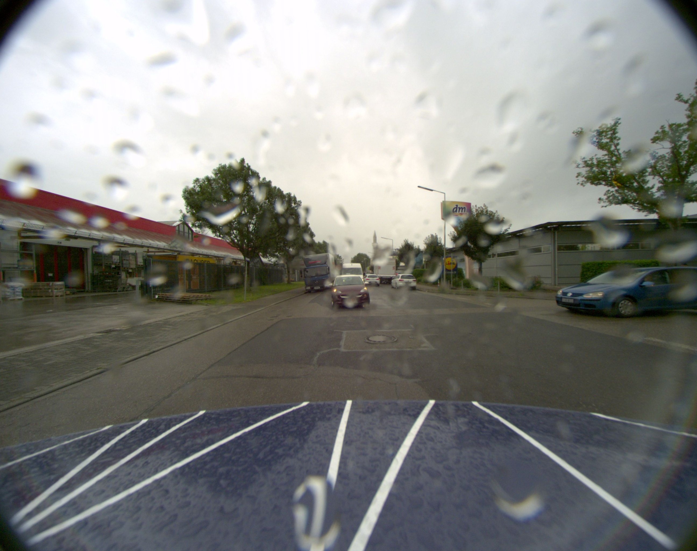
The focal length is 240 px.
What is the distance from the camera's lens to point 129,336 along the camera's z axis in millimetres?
6948

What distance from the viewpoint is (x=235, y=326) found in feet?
27.5

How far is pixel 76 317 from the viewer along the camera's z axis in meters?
9.61

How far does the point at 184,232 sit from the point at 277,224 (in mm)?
26543

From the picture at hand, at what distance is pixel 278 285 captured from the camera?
3214 cm

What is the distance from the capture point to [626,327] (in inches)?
254

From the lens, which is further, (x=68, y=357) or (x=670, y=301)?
(x=670, y=301)

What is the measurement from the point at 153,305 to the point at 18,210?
18.8 metres

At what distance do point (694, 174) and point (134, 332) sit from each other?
22.4 meters

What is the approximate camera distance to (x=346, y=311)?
10368 mm

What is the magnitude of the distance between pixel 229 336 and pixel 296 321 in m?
2.25

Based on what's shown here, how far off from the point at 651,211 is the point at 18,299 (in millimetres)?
37566

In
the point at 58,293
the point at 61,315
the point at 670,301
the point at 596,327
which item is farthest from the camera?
the point at 58,293

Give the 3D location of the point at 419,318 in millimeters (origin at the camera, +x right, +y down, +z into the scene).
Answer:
(2393, 1387, 8435)

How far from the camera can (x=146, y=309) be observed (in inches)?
451

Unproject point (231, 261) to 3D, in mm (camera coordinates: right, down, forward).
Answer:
(-24877, -3425, 51337)

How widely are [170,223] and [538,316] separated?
152ft

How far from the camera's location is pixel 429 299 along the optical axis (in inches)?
548

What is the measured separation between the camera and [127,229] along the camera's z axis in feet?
95.0

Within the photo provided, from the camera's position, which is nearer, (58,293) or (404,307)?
(404,307)

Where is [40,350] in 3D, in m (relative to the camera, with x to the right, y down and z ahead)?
(-7.02, 1.65, 5.56)

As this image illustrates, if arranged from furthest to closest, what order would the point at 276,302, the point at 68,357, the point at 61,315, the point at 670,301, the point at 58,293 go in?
the point at 58,293, the point at 276,302, the point at 61,315, the point at 670,301, the point at 68,357
